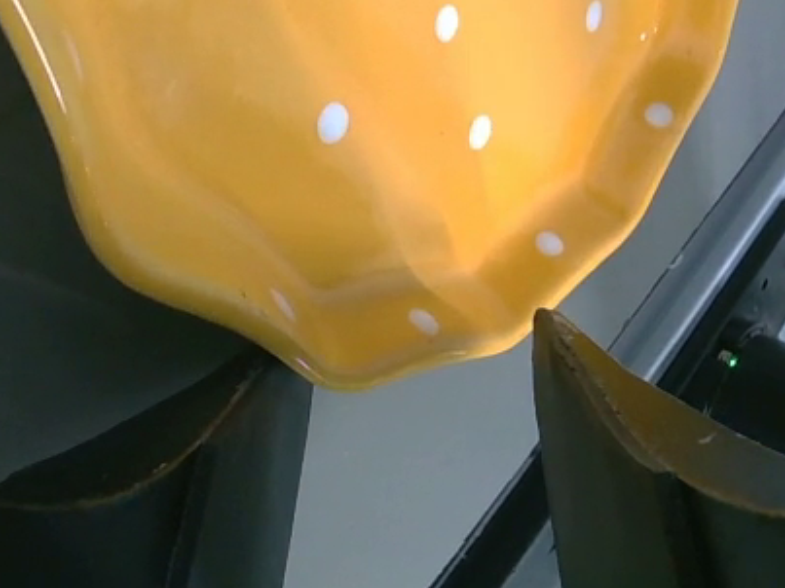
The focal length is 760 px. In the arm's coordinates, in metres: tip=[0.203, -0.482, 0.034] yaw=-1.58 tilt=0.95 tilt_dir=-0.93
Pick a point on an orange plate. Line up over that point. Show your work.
Orange plate: at (367, 34)
Where the gripper would land: (418, 328)
Offset right in the image ≈ -0.006 m
Offset up in the image ≈ 0.057 m
Image right, in the arm's axes = (cos(yaw), sin(yaw)) = (cos(-1.58), sin(-1.58)) = (-0.009, -1.000)
Image up, in the arm's axes = (-sin(yaw), cos(yaw)) = (1.000, -0.009)
Move = offset right * image right + offset up * image up = -0.006 * (-0.009, -1.000) + 0.057 * (1.000, -0.009) = (0.057, 0.005) m
Target = tip + move = (0.203, -0.482) + (0.057, 0.005) = (0.260, -0.477) m
Length of the move = sqrt(0.057^2 + 0.005^2) = 0.057 m
Lined up before the move (within 0.02 m)? 0.057 >= 0.02, so no
